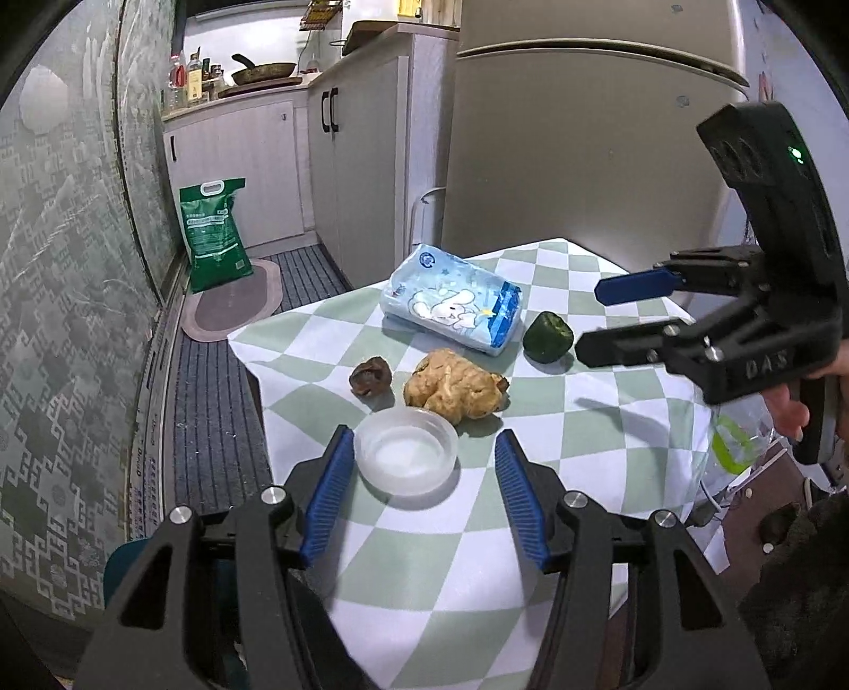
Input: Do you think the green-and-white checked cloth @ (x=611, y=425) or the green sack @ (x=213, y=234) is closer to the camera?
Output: The green-and-white checked cloth is nearer.
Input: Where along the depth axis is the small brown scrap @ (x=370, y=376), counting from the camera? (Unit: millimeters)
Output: 156 millimeters or so.
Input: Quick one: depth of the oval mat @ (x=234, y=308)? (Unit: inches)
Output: That's 38.4 inches.
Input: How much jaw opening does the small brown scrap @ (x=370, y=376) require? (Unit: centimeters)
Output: Roughly 2.1 centimeters.
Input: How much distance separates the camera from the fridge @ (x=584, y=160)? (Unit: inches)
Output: The fridge @ (x=584, y=160) sits about 9.9 inches away.
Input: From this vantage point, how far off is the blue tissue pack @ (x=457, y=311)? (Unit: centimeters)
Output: 18.3 centimeters.
